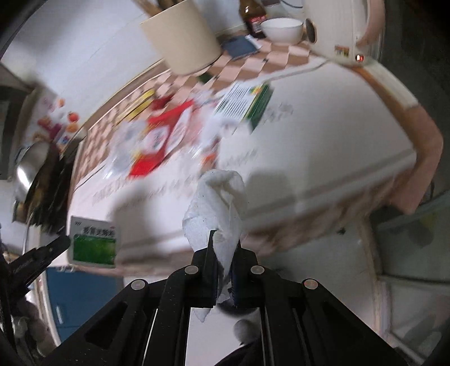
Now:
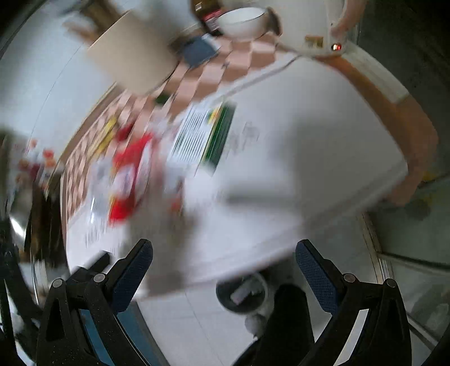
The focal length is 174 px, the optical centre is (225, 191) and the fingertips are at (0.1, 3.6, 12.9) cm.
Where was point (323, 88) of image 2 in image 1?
[347, 86]
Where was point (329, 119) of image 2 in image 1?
[351, 109]
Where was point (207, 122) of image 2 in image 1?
[250, 93]
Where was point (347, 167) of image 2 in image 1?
[364, 143]
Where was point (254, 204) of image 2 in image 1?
[284, 164]
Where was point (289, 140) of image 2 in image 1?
[319, 118]
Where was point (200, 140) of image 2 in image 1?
[243, 105]
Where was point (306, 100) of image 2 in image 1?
[333, 93]
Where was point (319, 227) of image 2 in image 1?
[336, 189]
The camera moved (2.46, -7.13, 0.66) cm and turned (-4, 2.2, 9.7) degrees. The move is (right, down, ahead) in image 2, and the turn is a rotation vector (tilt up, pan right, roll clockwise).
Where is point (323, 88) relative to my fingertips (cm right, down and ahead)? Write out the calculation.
Same point in image 1: (347, 86)
Lens distortion: too large to triangulate
Depth by eye ≈ 17.4 cm
Right of the camera ≈ 13.0 cm
Down from the camera ≈ -13.7 cm
Offset = (right, down, depth) - fingertips = (13.0, -13.7, 17.4) - (0.1, 3.6, 12.9) = (12.9, -17.3, 4.5) cm
Would the fingertips close on that exact spot? no
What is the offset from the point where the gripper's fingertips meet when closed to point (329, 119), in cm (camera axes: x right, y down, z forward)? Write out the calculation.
Same point in image 1: (351, 109)
Lens distortion: too large to triangulate
Depth by eye ≈ 16.7 cm
Right of the camera ≈ 12.4 cm
Down from the camera ≈ -8.6 cm
Offset = (right, down, depth) - fingertips = (12.4, -8.6, 16.7) - (0.1, 3.6, 12.9) = (12.3, -12.2, 3.8) cm
Would the fingertips close on that exact spot? no
